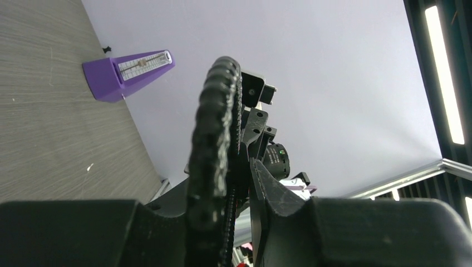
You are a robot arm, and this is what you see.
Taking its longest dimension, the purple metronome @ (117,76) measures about 20 centimeters.
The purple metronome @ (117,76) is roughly 9 centimeters across.
